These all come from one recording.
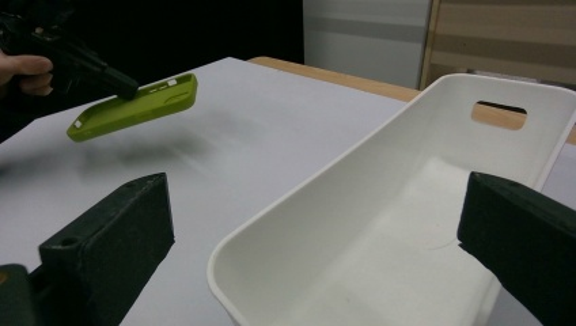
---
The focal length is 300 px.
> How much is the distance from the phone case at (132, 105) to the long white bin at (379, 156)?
~11.8 inches
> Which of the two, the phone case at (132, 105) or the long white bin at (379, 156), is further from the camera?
It's the phone case.
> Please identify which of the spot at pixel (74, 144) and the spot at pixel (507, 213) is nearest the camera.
The spot at pixel (507, 213) is closer to the camera.
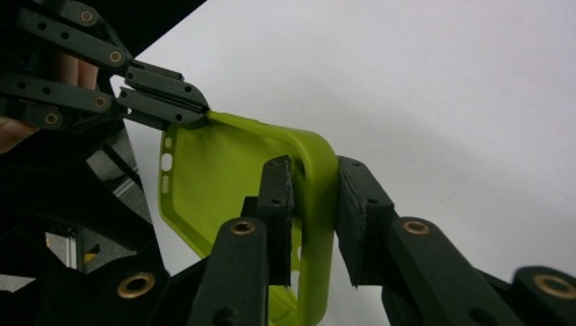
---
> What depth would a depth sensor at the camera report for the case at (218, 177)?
Roughly 6.1 inches from the viewpoint.
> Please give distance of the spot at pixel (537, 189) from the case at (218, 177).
roughly 7.0 inches
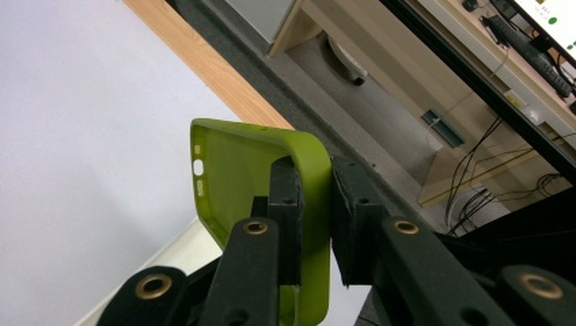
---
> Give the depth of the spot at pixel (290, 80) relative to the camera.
Approximately 64.8 inches.
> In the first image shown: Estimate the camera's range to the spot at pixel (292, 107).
18.2 inches from the camera.
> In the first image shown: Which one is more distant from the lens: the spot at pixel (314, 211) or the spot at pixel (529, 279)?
That's the spot at pixel (314, 211).
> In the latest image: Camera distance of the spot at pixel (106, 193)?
The camera is 12.9 inches from the spot at pixel (106, 193).
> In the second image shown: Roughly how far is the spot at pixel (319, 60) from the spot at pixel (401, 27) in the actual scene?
~3.1 inches
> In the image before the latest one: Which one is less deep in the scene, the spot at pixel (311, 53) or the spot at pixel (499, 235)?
The spot at pixel (499, 235) is closer to the camera.
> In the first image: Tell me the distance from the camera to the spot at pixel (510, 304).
Looks like 7.5 inches.
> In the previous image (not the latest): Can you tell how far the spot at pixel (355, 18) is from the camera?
About 12.0 inches from the camera.
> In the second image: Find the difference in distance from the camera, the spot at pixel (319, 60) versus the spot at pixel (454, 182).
I'd say 4.3 inches.
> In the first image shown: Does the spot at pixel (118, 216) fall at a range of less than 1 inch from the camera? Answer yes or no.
no
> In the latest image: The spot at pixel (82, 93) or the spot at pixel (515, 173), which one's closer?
the spot at pixel (82, 93)
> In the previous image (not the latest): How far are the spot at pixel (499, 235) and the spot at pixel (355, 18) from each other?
It comes to 9.6 inches.
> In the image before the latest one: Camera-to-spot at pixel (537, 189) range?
About 6.5 inches from the camera.
